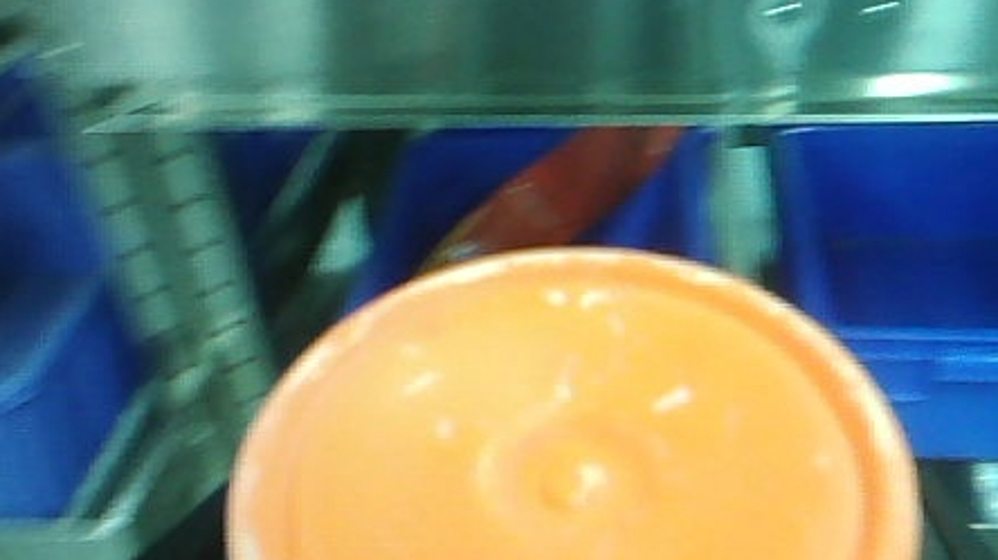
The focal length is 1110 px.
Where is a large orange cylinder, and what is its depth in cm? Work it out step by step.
Location: (574, 500)
Edge pixels: (228, 533), (920, 533)
Size in the image = 920 − 228 = 692 px
True size ≈ 5.1 cm
Distance from the camera = focal length × true size / size in the image = 1110 × 5.1 / 692 = 8.2 cm
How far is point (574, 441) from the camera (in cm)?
8.8
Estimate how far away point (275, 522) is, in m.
0.084
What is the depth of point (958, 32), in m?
0.660
